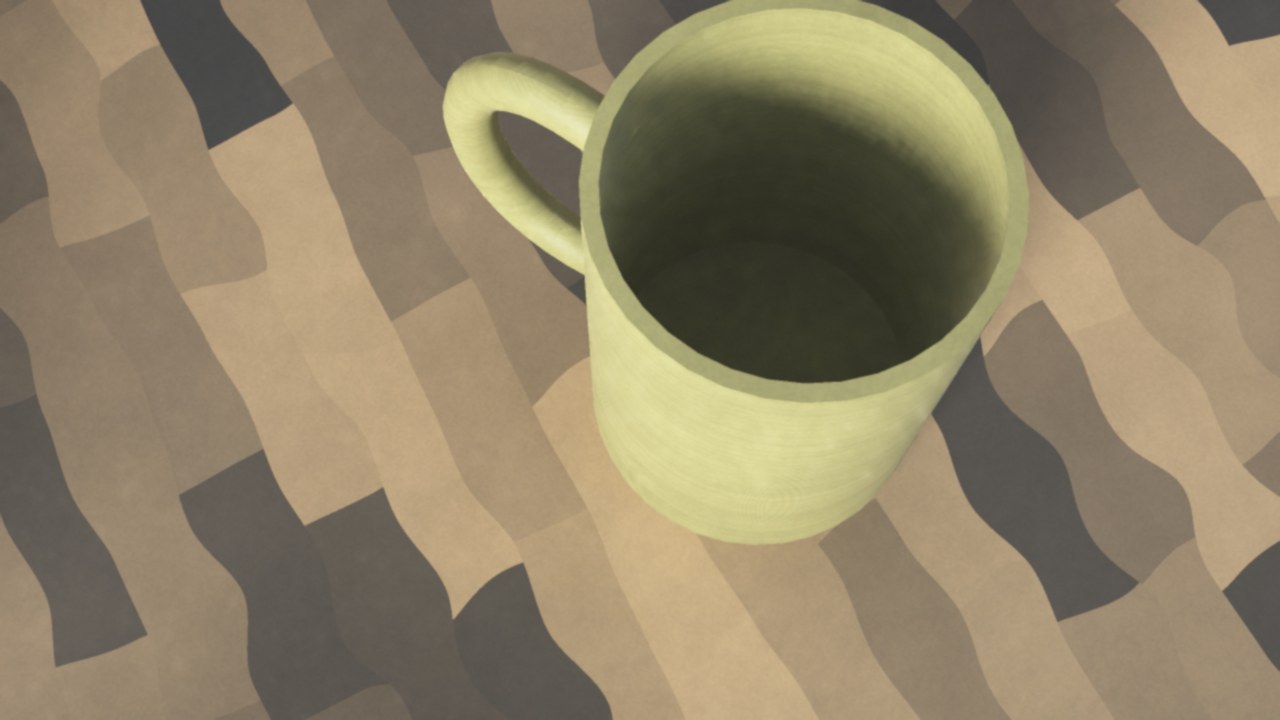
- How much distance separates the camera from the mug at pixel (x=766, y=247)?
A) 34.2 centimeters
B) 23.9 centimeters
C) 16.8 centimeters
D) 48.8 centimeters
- A) 34.2 centimeters
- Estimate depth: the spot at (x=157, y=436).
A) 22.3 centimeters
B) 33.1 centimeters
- B) 33.1 centimeters
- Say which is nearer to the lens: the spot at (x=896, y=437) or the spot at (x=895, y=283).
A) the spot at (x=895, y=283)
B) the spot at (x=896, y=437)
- B) the spot at (x=896, y=437)
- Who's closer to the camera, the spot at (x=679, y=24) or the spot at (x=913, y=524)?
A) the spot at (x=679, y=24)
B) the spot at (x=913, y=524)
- A) the spot at (x=679, y=24)
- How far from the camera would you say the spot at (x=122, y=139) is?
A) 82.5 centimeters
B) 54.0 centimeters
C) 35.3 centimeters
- C) 35.3 centimeters
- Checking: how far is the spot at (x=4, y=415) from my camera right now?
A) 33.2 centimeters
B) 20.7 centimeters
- A) 33.2 centimeters
